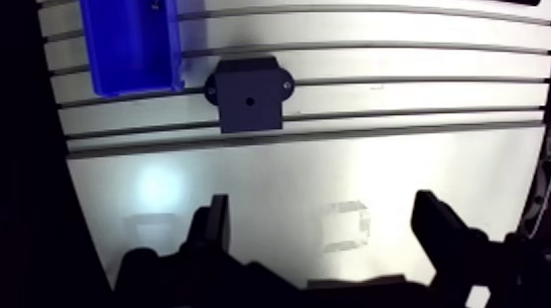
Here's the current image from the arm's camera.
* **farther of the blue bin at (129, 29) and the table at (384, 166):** the table
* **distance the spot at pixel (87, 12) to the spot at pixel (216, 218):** 34.7 centimetres
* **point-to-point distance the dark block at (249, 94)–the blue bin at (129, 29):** 18.5 centimetres
